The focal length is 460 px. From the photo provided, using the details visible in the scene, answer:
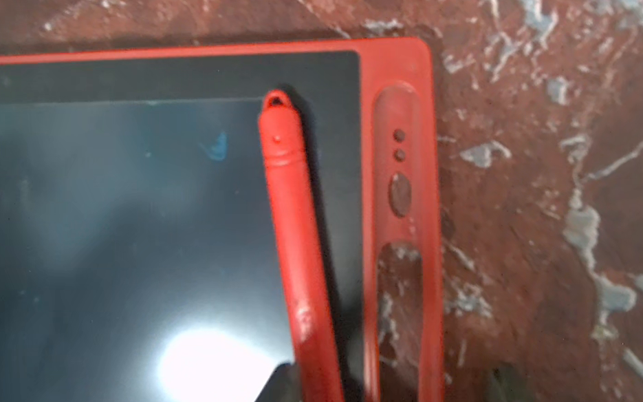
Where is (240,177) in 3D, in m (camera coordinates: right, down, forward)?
(-0.017, -0.006, 0.109)

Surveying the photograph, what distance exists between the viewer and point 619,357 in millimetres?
91

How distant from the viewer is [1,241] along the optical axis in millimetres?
131

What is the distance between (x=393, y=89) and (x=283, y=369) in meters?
0.057

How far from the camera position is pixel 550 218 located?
0.301 feet

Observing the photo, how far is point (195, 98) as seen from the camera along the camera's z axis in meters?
0.110

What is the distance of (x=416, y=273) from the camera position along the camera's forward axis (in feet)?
0.334

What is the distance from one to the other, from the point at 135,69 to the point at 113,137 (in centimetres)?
1.6

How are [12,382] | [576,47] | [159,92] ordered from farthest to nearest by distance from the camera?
[12,382], [159,92], [576,47]

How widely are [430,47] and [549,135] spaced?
31 mm

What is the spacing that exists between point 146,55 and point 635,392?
12.6cm

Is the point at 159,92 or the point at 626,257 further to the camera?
the point at 159,92

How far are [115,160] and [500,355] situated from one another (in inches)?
3.81

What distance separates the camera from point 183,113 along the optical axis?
111 mm

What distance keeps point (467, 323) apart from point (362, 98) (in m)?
0.050

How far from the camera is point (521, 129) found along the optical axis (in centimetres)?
9.1

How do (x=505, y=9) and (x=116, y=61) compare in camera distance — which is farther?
(x=116, y=61)

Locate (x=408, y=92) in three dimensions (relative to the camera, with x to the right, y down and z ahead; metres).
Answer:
(0.019, -0.022, 0.095)

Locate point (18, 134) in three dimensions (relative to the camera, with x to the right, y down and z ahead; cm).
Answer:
(-7.4, -1.7, 12.6)

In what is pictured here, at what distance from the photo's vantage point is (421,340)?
0.102 metres

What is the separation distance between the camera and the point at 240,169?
0.109 meters

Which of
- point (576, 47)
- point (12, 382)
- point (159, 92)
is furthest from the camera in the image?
point (12, 382)
